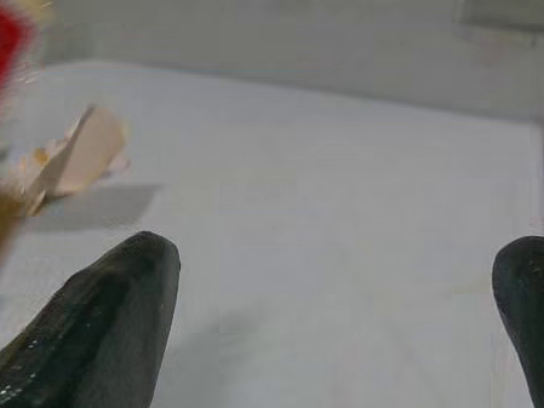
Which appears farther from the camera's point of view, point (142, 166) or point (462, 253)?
point (142, 166)

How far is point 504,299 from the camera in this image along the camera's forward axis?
0.095m

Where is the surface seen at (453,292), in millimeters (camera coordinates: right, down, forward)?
(116, 56, 305)

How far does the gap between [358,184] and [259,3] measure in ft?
1.673

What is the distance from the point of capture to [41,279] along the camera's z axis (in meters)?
0.300

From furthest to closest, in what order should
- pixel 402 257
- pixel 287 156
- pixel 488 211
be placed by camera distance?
pixel 287 156 → pixel 488 211 → pixel 402 257

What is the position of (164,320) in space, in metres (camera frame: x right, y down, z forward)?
(-0.021, 0.022, 0.095)

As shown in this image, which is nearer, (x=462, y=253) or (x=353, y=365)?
(x=353, y=365)

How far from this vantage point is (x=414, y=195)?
1.421 feet

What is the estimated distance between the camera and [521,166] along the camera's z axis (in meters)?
0.523

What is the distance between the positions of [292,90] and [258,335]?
2.124 ft

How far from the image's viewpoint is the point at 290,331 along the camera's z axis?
0.874 feet

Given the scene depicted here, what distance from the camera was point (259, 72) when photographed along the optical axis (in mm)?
862

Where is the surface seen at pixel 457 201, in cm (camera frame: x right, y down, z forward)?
(16.4, -0.2, 42.7)

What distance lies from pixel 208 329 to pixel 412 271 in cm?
14.4

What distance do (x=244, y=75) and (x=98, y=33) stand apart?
282 mm

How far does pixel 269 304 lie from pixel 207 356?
0.178 ft

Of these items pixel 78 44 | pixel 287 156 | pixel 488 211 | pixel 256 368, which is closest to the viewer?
pixel 256 368

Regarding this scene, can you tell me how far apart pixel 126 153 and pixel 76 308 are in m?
0.446

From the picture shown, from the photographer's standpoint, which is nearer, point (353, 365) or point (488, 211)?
point (353, 365)

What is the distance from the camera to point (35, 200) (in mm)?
365

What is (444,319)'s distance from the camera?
281 millimetres

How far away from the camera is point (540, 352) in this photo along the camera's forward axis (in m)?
0.081
